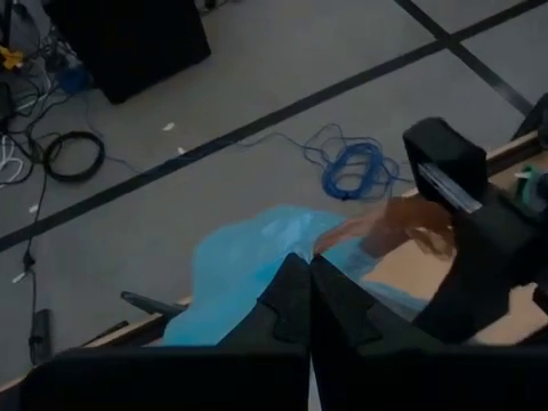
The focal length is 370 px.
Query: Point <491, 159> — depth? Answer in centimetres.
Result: The depth is 53.2 cm.
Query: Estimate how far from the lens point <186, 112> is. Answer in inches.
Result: Roughly 74.5 in from the viewpoint.
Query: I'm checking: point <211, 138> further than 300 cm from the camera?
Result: no
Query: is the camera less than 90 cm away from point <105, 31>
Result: no
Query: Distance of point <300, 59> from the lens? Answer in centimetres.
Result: Around 198.1 cm.
